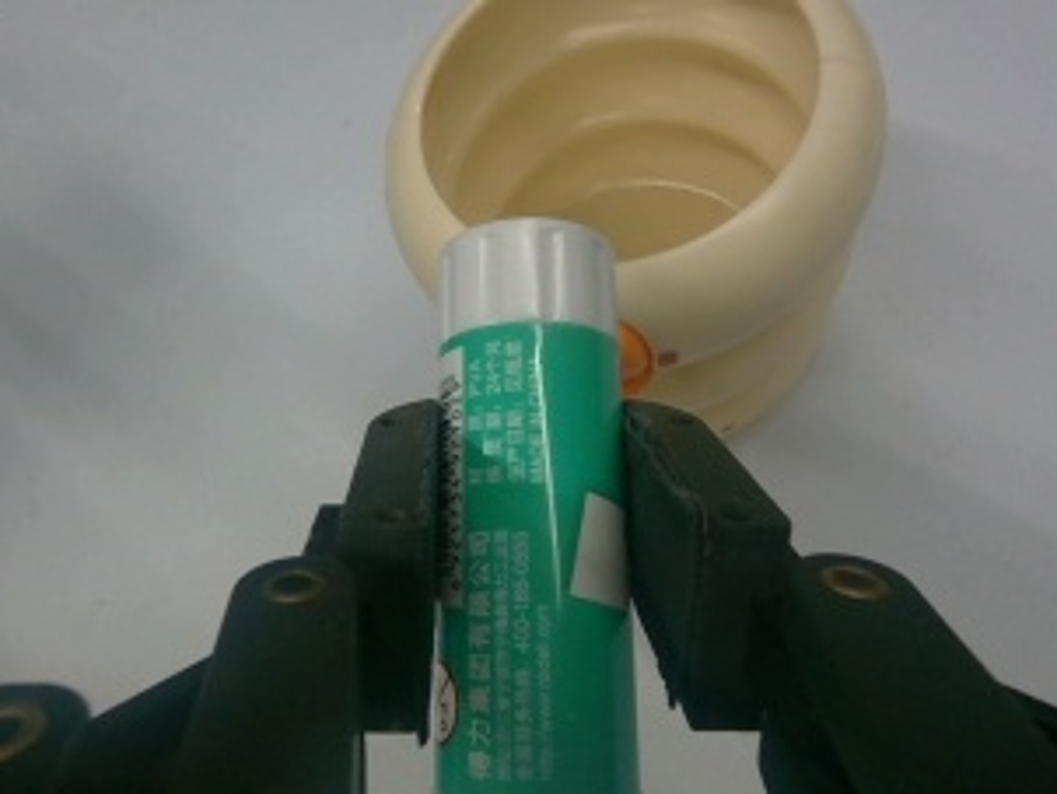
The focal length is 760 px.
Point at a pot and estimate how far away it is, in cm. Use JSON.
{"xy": [642, 180], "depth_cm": 24.3}
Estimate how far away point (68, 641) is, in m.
0.27
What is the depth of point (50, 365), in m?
0.31
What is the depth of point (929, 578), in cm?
19.4
